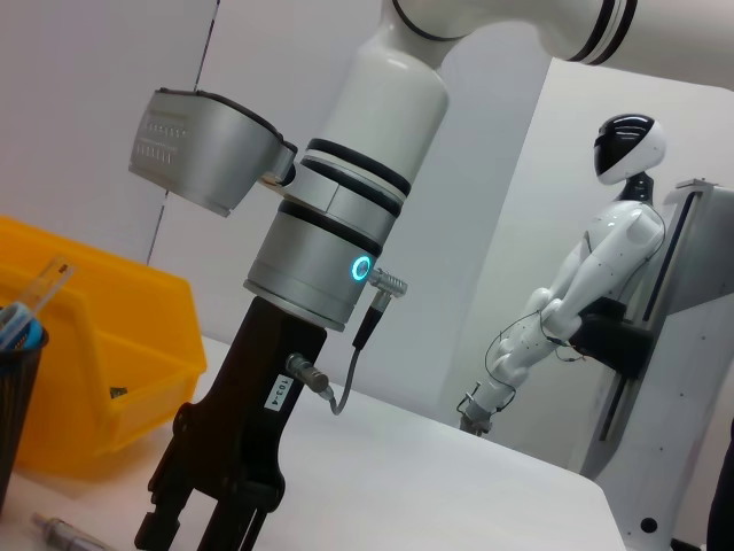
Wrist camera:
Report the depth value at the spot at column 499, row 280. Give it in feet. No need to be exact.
It's 9 ft away.
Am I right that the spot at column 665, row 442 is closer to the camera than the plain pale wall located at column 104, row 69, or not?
No
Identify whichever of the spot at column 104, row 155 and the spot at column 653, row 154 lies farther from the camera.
It's the spot at column 653, row 154.
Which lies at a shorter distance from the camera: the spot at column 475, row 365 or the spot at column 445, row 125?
Should be the spot at column 445, row 125.
